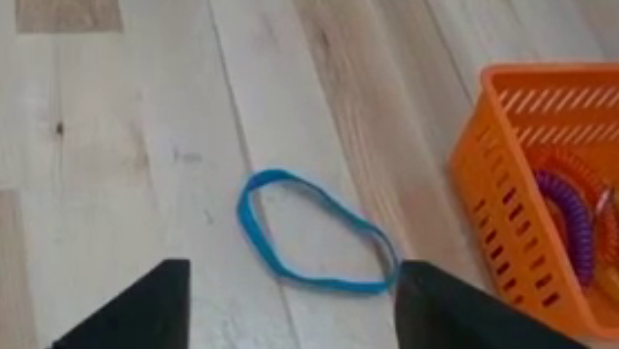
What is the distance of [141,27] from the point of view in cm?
32.3

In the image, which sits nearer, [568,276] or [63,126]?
[568,276]

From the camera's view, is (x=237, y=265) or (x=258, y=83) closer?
(x=237, y=265)

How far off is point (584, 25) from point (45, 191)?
31.3 centimetres

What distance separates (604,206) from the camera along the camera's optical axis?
0.33 m

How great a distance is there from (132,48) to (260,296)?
0.12 metres

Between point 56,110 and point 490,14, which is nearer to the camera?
point 56,110

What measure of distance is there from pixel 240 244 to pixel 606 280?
0.516 ft

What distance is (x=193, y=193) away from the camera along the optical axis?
0.957 ft

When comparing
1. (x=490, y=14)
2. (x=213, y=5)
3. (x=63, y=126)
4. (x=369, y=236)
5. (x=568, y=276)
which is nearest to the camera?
(x=568, y=276)

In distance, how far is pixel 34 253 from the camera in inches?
10.13

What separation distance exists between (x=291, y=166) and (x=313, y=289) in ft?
0.18

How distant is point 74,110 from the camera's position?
0.29 metres

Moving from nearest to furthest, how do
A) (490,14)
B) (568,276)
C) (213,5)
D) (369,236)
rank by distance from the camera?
(568,276) < (369,236) < (213,5) < (490,14)

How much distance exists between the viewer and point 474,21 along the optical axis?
39.9 centimetres

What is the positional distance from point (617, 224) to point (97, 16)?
248 millimetres

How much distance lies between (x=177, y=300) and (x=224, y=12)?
0.27 metres

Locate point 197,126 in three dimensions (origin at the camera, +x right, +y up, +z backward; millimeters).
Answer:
(-48, 21, -308)

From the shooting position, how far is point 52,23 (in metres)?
0.31

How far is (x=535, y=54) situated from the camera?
0.40 metres

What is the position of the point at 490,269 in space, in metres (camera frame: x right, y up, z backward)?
(0.076, -0.040, -0.321)

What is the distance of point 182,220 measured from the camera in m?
0.28

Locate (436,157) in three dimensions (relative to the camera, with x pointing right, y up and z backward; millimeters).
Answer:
(57, 8, -345)
